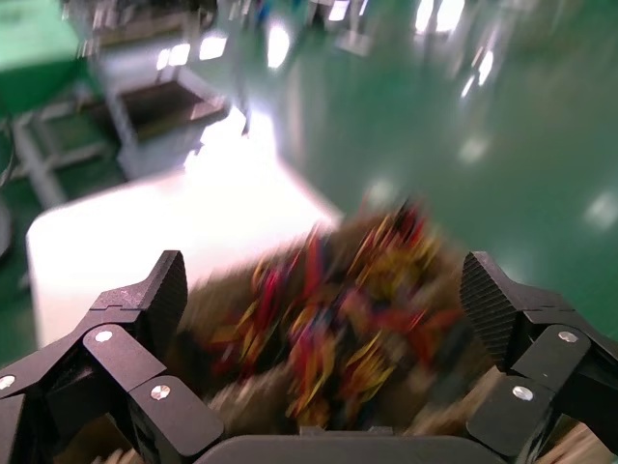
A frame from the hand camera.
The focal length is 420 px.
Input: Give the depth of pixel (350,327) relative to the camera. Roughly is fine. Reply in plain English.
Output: The z-distance from the camera to pixel (350,327) is 0.36 meters.
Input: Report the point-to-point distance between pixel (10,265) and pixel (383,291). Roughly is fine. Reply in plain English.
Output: The 3D distance between pixel (10,265) and pixel (383,291) comes to 1.97 meters.
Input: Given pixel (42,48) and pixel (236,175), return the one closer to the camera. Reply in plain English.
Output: Of pixel (42,48) and pixel (236,175), the one in front from the camera's view is pixel (236,175).
